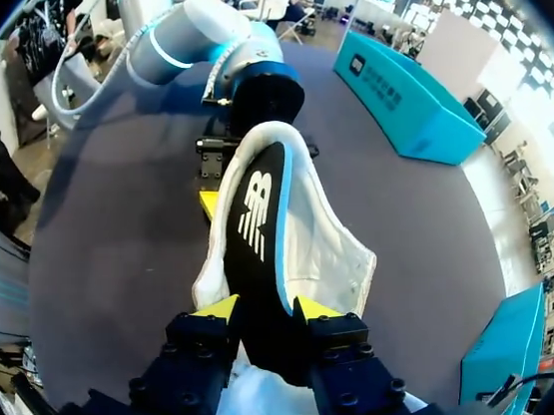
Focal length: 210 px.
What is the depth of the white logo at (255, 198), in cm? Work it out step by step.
True size ≈ 4.7 cm
Opposite edges: (250, 245), (258, 172)
Apparent size = sqrt((258 - 250)^2 + (245 - 172)^2) = 73 px
Depth = focal length * true size / apparent size = 210 * 4.7 / 73 = 13.5 cm
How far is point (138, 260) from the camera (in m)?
0.188
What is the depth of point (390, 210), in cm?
27.2
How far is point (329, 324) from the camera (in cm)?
7.9
